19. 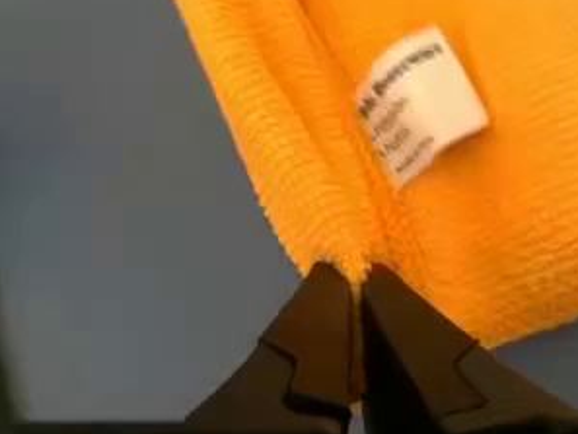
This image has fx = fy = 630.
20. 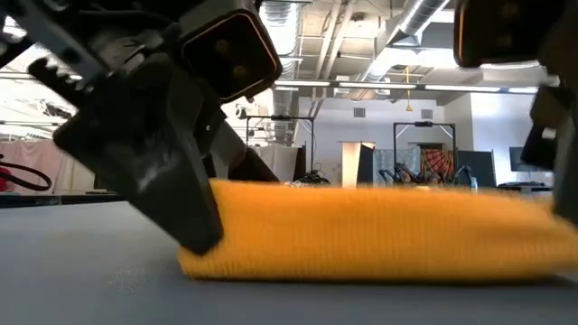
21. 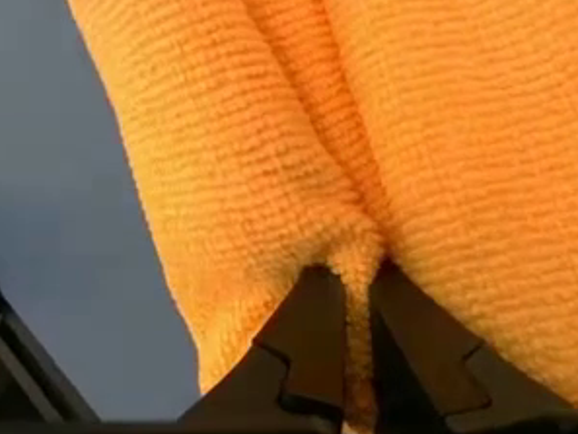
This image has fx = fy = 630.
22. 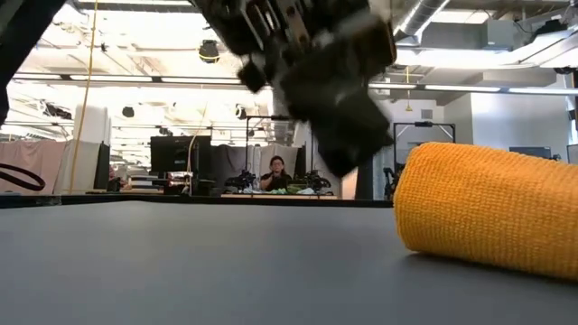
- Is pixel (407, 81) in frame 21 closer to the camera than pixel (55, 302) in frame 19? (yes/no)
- yes
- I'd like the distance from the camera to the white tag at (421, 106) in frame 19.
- roughly 11.9 cm
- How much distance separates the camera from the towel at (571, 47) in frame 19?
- roughly 11.7 cm
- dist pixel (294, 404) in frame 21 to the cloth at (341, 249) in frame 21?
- roughly 4.2 cm
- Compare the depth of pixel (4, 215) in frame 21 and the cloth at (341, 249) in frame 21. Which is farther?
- pixel (4, 215) in frame 21
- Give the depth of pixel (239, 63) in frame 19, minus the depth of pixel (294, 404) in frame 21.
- 6.4 cm
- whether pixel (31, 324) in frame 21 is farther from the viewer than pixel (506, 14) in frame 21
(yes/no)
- yes
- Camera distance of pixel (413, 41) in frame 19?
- roughly 12.1 cm
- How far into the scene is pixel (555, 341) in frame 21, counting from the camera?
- roughly 9.2 cm
